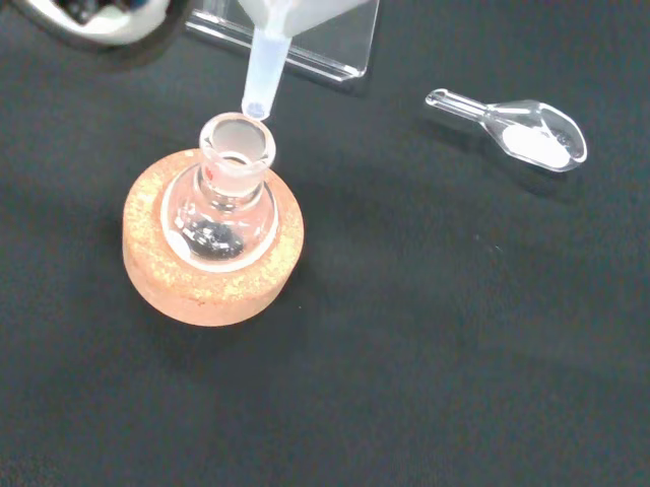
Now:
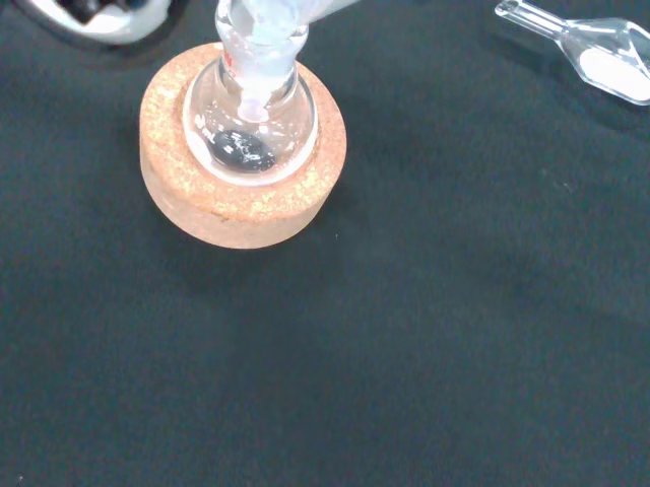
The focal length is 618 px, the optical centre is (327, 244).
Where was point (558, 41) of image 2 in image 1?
[482, 122]
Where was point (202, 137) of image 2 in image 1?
[178, 234]
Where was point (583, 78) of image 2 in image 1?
[507, 152]
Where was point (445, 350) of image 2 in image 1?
[401, 403]
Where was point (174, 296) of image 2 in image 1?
[158, 374]
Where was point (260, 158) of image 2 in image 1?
[228, 246]
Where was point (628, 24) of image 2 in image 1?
[540, 105]
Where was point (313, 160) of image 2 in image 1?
[275, 245]
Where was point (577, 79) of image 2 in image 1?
[501, 153]
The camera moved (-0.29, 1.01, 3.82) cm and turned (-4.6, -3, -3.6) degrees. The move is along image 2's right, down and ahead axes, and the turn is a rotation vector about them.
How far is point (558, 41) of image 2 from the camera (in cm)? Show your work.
Match in image 1: (482, 122)
Lens distortion: small
Corrected for the turn = (482, 122) rotated by (4.6, 3, 3.6) degrees = (529, 79)
Parallax in y = 79 - 41 = 38 px
Pixels from centre = 79 - 244 = -165 px
Depth = (focal length · move down - pixels from centre · move ahead) / parallax = (618 · 1.01 - (-165) · 3.82) / 38 = (624.18 - (-630.3)) / 38 = 1254.48 / 38 = 33.0 cm
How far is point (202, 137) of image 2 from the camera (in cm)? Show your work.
Match in image 1: (178, 234)
Lens distortion: small
Corrected for the turn = (178, 234) rotated by (4.6, 3, 3.6) degrees = (214, 176)
Parallax in y = 176 - 137 = 39 px
Pixels from centre = 176 - 244 = -68 px
Depth = (focal length · move down - pixels from centre · move ahead) / parallax = (618 · 1.01 - (-68) · 3.82) / 39 = (624.18 - (-259.76)) / 39 = 883.94 / 39 = 22.7 cm
